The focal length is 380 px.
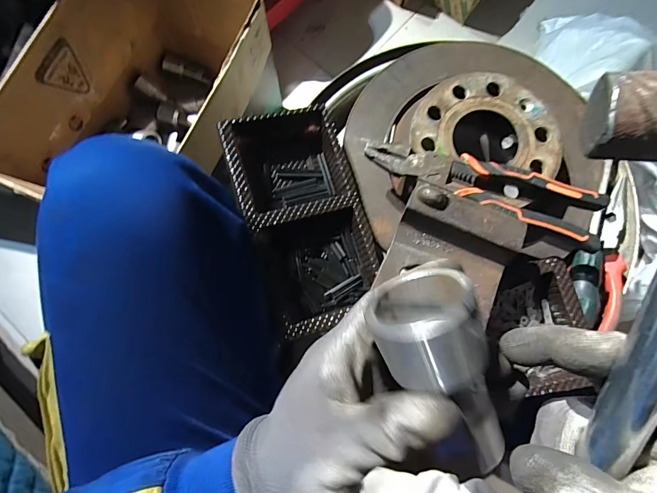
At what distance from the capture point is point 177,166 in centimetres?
26.0

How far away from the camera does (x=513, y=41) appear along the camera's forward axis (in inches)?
30.30

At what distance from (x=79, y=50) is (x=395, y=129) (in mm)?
461

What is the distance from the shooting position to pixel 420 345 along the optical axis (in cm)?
16.8

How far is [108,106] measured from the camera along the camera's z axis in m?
0.627

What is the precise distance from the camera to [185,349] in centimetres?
26.5

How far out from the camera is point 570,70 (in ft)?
2.091

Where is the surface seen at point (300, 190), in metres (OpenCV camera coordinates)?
(-0.030, -0.059, 0.402)

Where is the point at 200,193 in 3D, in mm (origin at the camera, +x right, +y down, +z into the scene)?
(-90, -37, 266)

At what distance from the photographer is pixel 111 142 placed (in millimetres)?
248

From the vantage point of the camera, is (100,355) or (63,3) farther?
(63,3)

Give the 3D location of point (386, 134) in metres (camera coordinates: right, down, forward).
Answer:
(0.062, -0.119, 0.403)

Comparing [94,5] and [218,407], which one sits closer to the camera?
[218,407]

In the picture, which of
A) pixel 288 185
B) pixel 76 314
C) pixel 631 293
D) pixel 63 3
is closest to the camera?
pixel 76 314

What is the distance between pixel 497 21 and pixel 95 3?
31.17 inches

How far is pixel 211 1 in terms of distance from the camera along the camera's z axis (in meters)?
0.541

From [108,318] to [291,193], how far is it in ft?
0.693

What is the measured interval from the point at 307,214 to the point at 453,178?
14.2 cm

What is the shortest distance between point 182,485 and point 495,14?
1.020 meters

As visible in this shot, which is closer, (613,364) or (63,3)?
(613,364)

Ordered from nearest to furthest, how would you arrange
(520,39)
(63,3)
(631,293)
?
1. (63,3)
2. (631,293)
3. (520,39)

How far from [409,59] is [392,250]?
0.228m

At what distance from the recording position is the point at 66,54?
51.9cm
